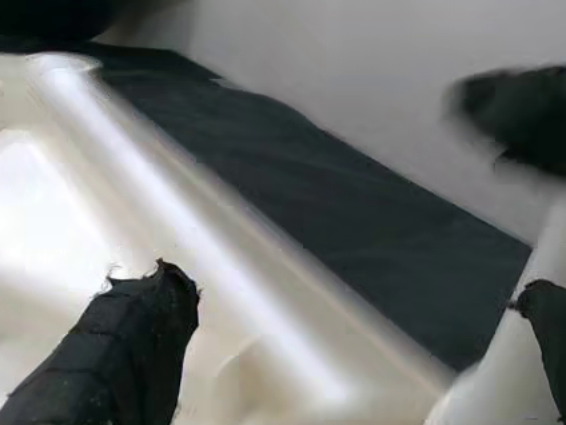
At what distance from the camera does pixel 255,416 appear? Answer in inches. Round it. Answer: 8 inches.
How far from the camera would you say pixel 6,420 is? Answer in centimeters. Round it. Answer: 6 centimeters.
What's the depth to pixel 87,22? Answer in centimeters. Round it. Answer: 82 centimeters.
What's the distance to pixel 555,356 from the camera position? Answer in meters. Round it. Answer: 0.09 meters.
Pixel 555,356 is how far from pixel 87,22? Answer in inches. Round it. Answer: 34 inches.
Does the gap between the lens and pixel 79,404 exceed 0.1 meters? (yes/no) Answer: No.
